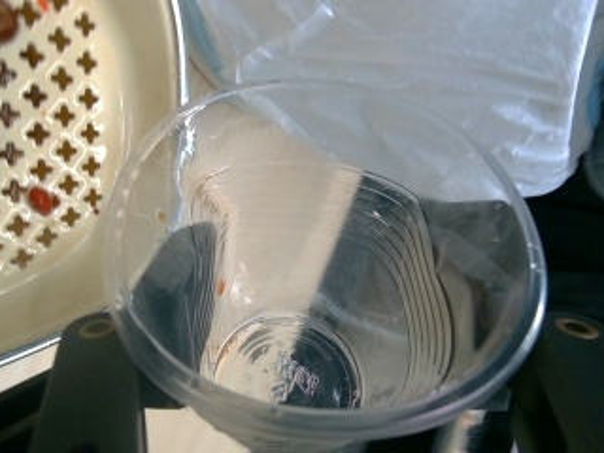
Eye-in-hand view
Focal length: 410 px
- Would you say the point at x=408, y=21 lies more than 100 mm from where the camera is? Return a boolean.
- true
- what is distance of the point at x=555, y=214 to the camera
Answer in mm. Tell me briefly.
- The point at x=555, y=214 sits about 1579 mm away.
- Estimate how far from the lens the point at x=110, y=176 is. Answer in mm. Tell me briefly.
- It's about 160 mm away.
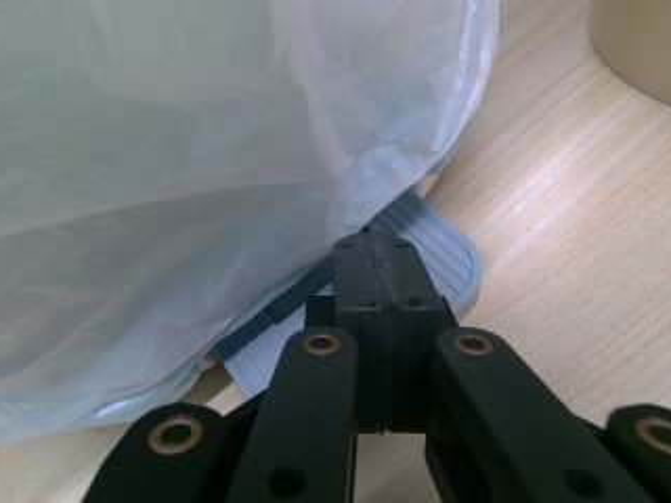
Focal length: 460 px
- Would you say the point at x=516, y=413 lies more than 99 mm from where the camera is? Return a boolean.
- false
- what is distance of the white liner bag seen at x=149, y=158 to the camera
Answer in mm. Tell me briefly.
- The white liner bag seen at x=149, y=158 sits about 54 mm away.
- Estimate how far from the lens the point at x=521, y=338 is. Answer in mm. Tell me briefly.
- It's about 107 mm away.
